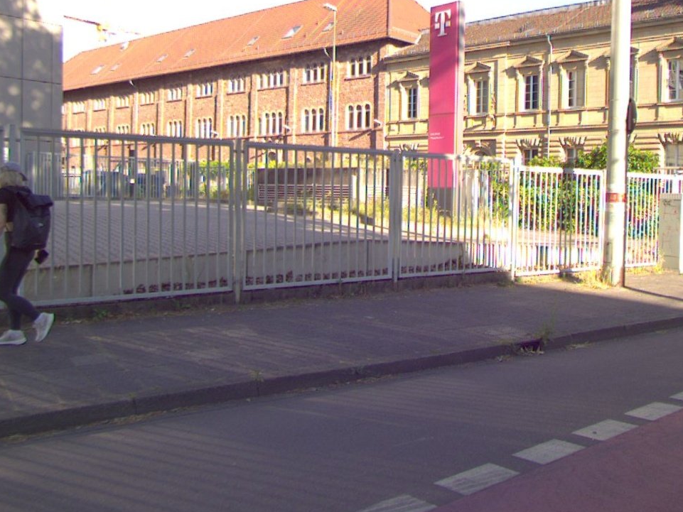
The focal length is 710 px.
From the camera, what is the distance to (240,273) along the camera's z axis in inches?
346

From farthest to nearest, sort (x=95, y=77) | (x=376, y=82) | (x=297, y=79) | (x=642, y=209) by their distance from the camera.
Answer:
1. (x=95, y=77)
2. (x=297, y=79)
3. (x=376, y=82)
4. (x=642, y=209)

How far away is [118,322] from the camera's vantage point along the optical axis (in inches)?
297

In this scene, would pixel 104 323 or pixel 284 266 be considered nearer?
pixel 104 323

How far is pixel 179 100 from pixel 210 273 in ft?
189

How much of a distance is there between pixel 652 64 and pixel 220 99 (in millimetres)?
36048

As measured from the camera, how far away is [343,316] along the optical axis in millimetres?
8210

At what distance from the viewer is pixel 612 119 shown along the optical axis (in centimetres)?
3598

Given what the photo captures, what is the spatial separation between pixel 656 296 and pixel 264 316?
6.02 metres

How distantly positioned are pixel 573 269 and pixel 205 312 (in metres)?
7.09

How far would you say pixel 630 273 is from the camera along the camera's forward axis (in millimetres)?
12918

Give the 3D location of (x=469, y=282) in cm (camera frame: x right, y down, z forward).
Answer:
(199, 40, 1092)

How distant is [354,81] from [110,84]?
33375mm

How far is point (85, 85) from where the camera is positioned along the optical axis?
74.8m

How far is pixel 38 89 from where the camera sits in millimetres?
28609

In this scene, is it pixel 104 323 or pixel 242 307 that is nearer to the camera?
pixel 104 323

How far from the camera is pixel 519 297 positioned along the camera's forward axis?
32.6 ft

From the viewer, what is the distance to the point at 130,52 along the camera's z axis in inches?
2931

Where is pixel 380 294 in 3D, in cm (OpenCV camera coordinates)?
(55, 50, 979)

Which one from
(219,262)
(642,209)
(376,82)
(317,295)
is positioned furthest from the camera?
(376,82)

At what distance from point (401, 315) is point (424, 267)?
98.0 inches

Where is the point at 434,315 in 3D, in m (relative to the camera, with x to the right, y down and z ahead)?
(1.12, 0.69, 8.50)
